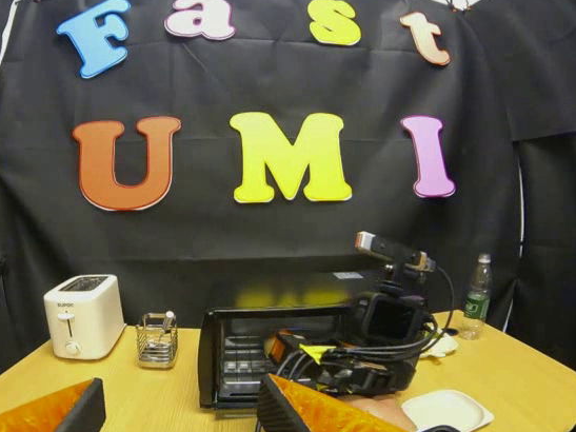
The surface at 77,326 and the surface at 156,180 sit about 493 millimeters from each other.
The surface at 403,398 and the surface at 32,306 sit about 1004 millimeters from each other.
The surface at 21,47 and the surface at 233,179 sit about 872 millimeters from each other.
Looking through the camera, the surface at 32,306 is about 751 millimeters away.
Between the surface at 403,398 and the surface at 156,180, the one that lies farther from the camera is the surface at 156,180.
